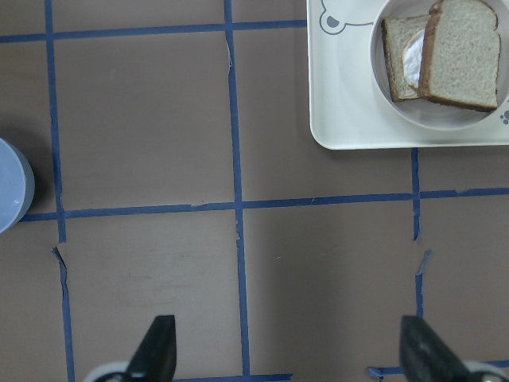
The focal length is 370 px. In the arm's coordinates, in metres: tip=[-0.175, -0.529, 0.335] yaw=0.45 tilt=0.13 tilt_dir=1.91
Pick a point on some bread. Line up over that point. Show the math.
Bread: pixel (462, 39)
Spot straight below the gripper: (264, 239)
Error right in the image ~ 0.244 m
Error up in the image ~ 0.242 m
Image right, in the arm's axes = (cos(yaw), sin(yaw)) = (cos(0.45), sin(0.45)) = (0.900, 0.435)
Image up, in the arm's axes = (-sin(yaw), cos(yaw)) = (-0.435, 0.900)
Move = error right * image right + error up * image up = 0.244 * (0.900, 0.435) + 0.242 * (-0.435, 0.900) = (0.114, 0.324) m
Target = tip + move = (-0.175, -0.529) + (0.114, 0.324) = (-0.061, -0.205) m
Distance to move = sqrt(0.114**2 + 0.324**2) = 0.343 m
Lined up to begin with (within 0.02 m)? 0.343 >= 0.02, so no
